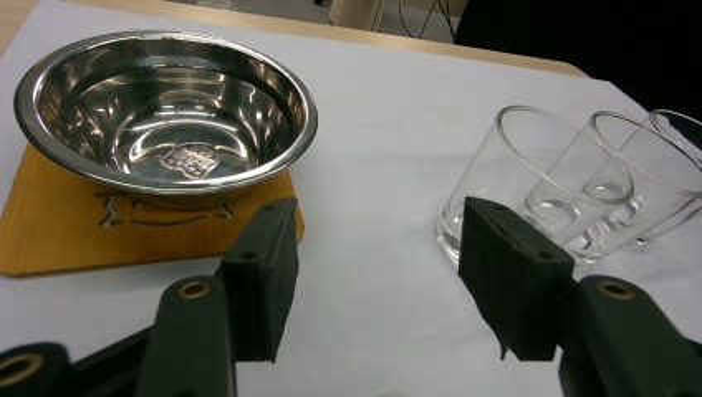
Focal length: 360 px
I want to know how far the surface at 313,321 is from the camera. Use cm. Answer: 17.5 cm
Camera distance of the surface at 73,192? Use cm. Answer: 18.3 cm
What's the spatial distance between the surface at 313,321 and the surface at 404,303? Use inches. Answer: 2.0 in
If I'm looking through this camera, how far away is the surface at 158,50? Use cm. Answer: 21.6 cm
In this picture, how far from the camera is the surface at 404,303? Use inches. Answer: 7.7 in
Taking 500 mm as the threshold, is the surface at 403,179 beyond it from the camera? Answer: no
